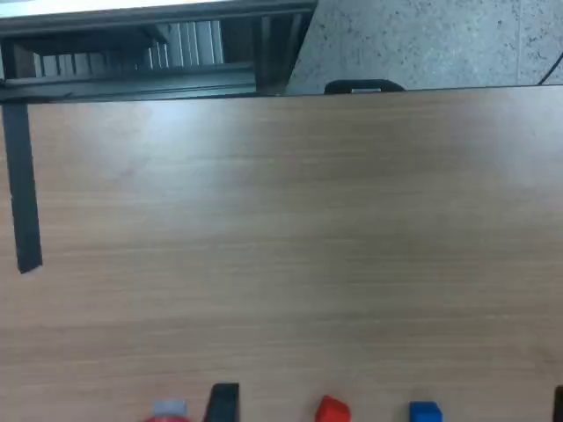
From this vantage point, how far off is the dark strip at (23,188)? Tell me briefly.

Maybe 50.7 centimeters.

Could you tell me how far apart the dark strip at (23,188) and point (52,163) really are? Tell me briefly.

Around 3.6 centimeters, point to point.

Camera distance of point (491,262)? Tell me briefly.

That's 53.0 centimeters.

